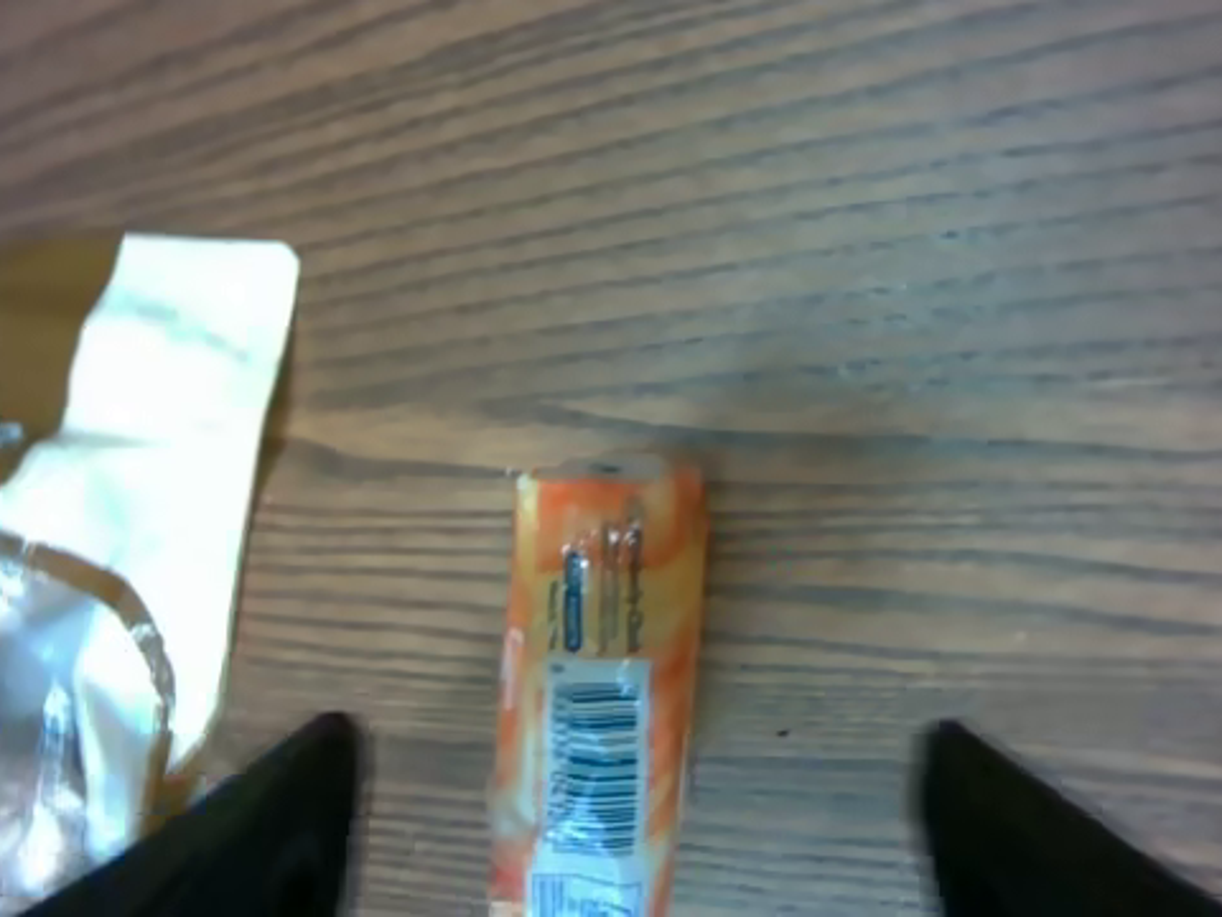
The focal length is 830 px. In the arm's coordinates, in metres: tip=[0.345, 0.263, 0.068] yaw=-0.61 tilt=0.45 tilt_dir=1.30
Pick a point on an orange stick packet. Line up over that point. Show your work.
Orange stick packet: at (602, 701)
Where the gripper would land: (675, 693)
Gap right in the picture ≈ -0.010 m
Gap up in the picture ≈ 0.000 m
Picture right, in the arm's axes = (cos(yaw), sin(yaw)) = (cos(-0.61), sin(-0.61)) = (0.820, -0.573)
Picture up, in the arm's axes = (-sin(yaw), cos(yaw)) = (0.573, 0.820)
Move = gap right * picture right + gap up * picture up = -0.010 * (0.820, -0.573) + 0.000 * (0.573, 0.820) = (-0.008, 0.006) m
New position = tip + move = (0.345, 0.263) + (-0.008, 0.006) = (0.337, 0.269) m
Distance to move = sqrt((-0.008)^2 + 0.006^2) = 0.010 m
Lined up before moving (within 0.02 m)? 0.010 < 0.02, so yes
